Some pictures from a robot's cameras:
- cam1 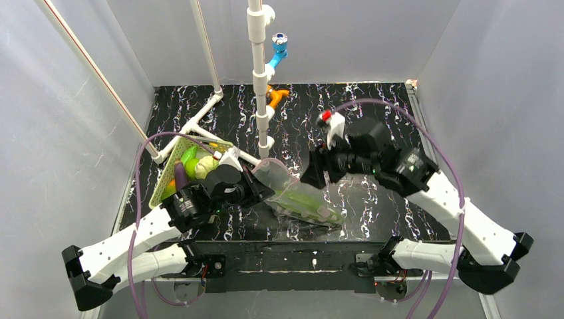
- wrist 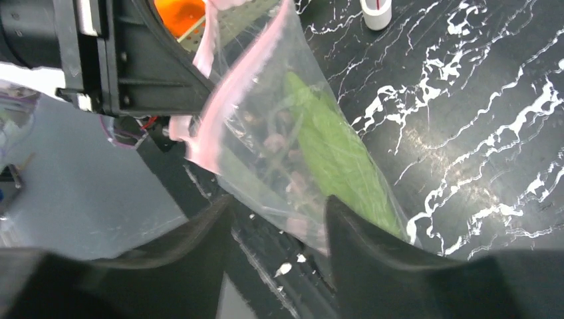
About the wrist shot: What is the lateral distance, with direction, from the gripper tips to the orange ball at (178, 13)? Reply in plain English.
It comes to 13.2 centimeters to the left.

